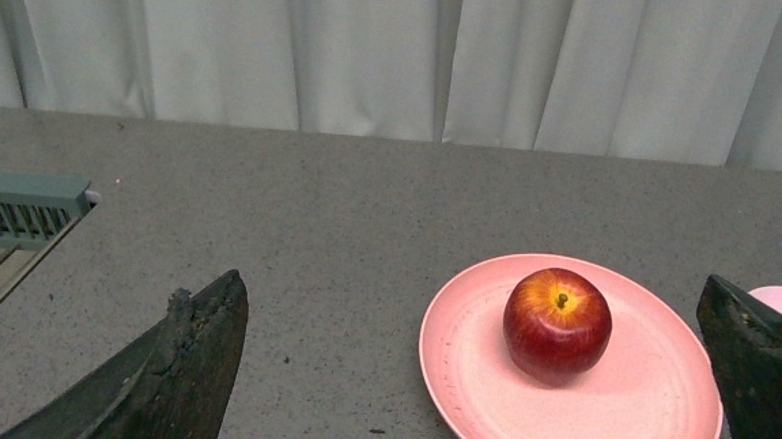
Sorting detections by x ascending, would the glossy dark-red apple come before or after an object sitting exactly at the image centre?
After

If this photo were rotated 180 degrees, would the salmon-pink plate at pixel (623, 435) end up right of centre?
No

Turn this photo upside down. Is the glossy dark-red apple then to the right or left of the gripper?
Left

